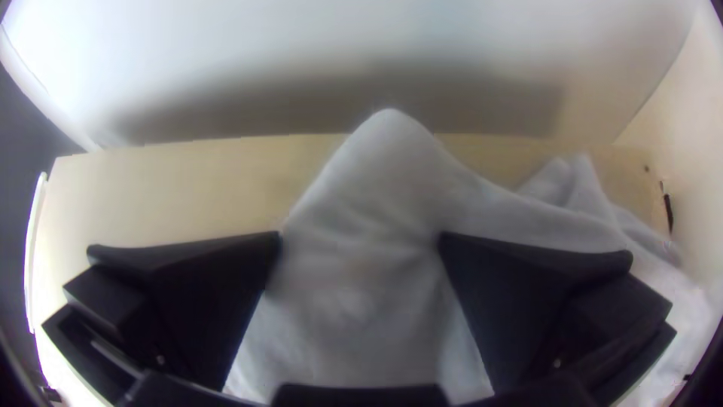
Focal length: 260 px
Measured from the camera, pixel (144, 243) is 15.3 cm away.
Seen from the camera, pixel (502, 182) lies at a depth of 13.5 cm.
distance from pixel (301, 83) to pixel (266, 117) is roughly 13.7 cm
